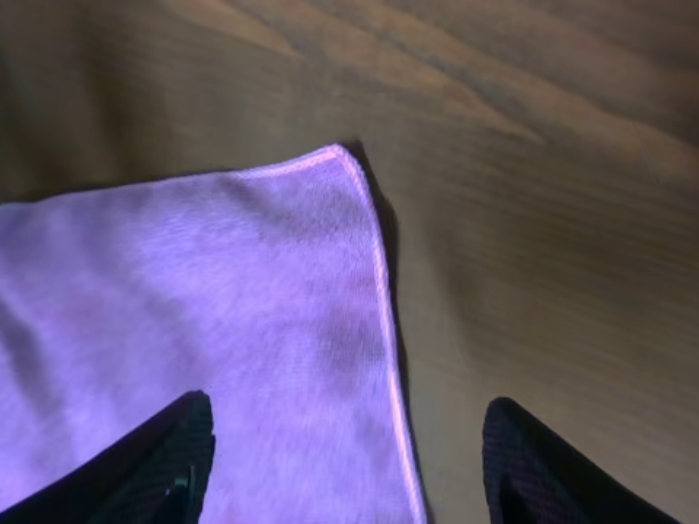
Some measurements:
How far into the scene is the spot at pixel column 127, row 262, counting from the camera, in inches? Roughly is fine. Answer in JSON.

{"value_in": 8}

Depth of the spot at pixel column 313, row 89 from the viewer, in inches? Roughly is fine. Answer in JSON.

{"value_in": 8}

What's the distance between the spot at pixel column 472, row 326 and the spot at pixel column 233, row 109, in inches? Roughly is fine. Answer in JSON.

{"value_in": 5}

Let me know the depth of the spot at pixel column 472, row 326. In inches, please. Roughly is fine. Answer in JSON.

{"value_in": 7}

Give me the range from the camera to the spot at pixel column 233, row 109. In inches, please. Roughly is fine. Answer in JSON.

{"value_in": 8}

